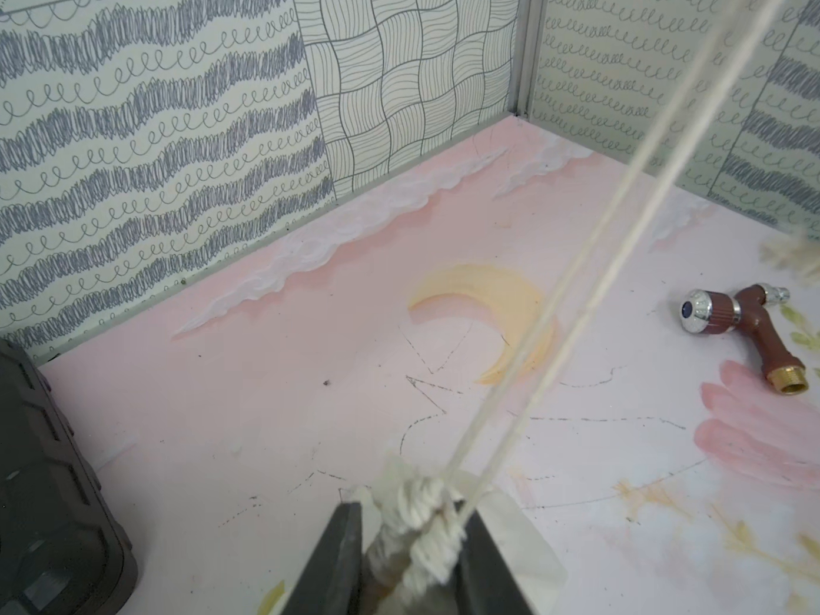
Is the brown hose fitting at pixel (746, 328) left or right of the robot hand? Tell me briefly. Should be right.
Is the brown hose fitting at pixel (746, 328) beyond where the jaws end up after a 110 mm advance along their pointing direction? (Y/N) Y.
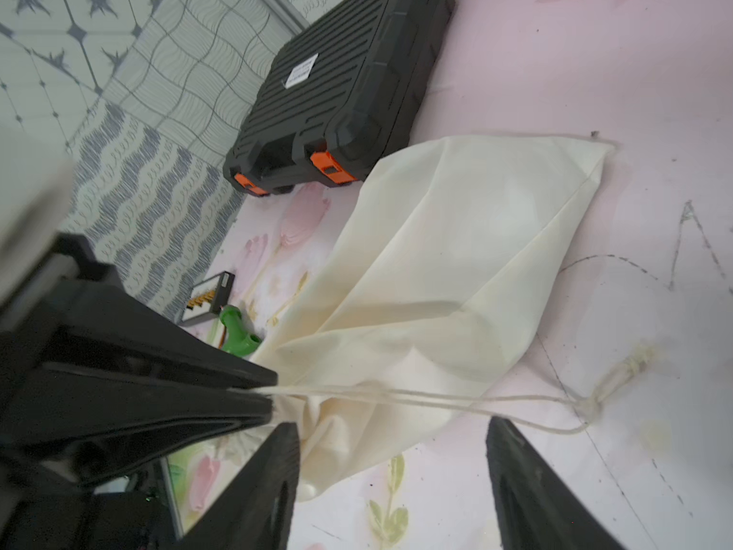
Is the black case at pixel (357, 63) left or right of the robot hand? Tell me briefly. Should be left.
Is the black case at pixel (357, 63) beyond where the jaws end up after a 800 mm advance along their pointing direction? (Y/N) N.
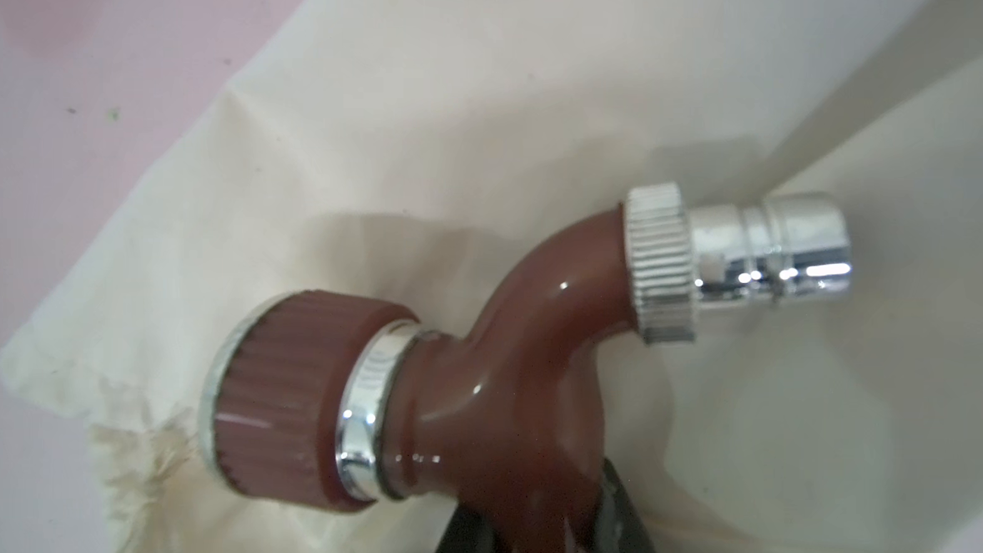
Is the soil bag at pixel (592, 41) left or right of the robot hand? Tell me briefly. Should be right.
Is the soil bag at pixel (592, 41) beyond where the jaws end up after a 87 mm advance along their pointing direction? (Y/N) N.
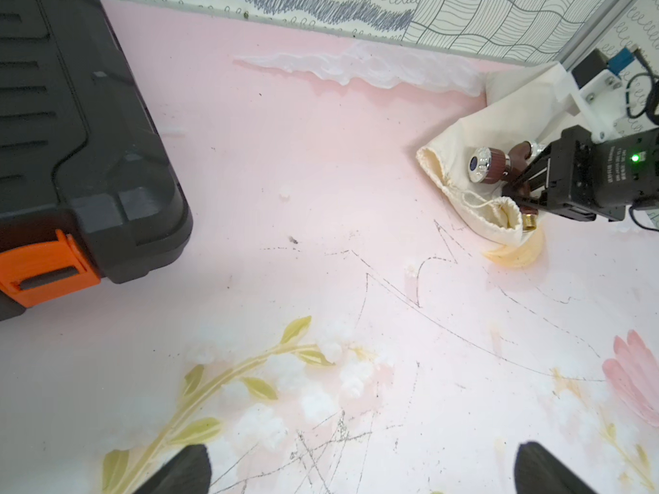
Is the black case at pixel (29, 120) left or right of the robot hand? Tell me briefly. Should be left.
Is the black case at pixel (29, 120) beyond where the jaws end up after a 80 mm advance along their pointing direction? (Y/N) Y.
